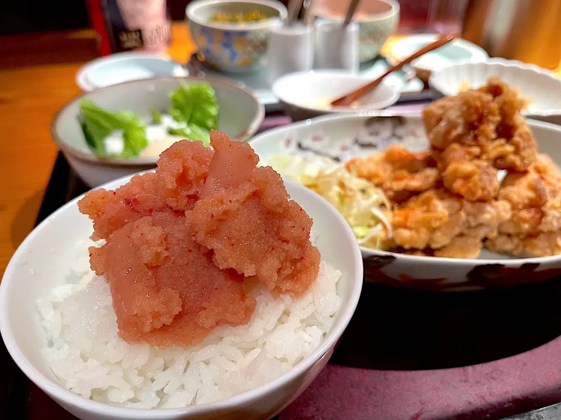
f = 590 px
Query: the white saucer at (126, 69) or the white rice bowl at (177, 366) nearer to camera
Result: white rice bowl
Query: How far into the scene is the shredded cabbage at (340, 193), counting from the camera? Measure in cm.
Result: 32.1
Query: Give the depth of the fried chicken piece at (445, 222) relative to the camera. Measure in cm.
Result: 29.3
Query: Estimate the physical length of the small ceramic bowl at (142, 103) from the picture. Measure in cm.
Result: 13.2
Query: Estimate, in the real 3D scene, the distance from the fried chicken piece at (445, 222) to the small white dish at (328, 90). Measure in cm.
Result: 18.8
